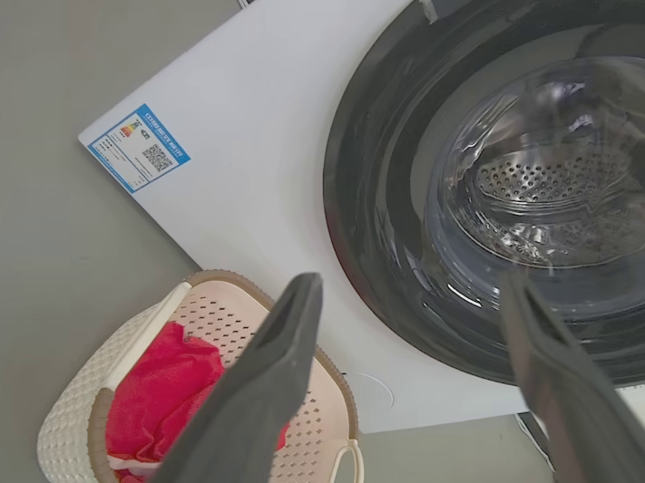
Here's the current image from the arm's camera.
**Quick one: the spot at 56,179 nearer the lens than the spot at 541,135?**
no

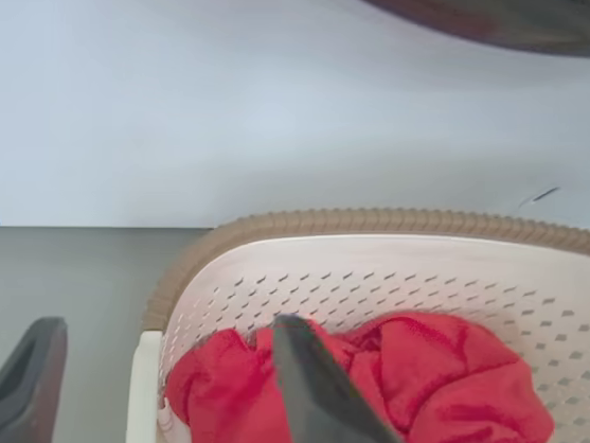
**Quick one: the spot at 252,169 nearer the lens than the spot at 586,204?**
yes

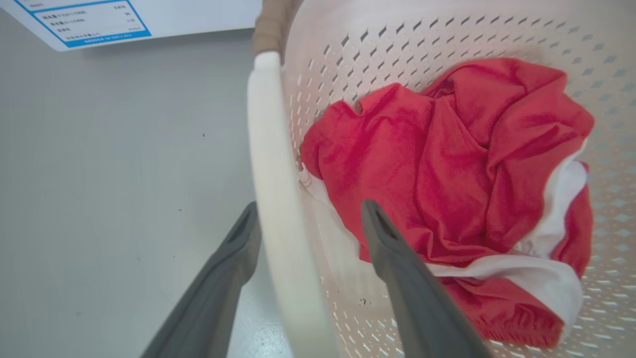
**Quick one: the spot at 402,56 nearer the lens than the spot at 234,44?**
yes

